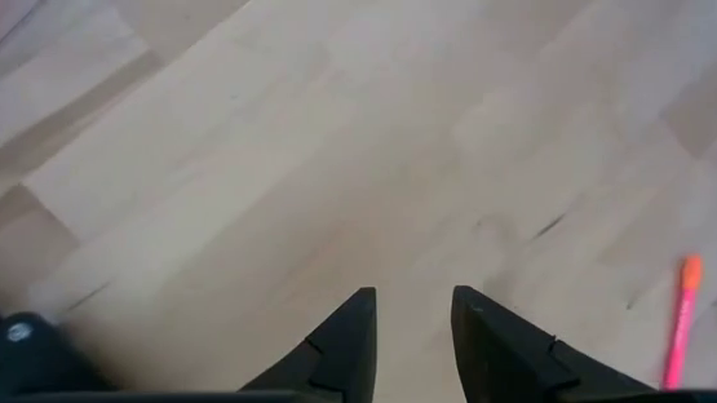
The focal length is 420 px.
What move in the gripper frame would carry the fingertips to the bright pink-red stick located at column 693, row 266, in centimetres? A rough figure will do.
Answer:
Move the gripper 23cm right, 7cm down and 19cm forward.
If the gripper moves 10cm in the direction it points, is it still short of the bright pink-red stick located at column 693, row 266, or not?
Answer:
Yep
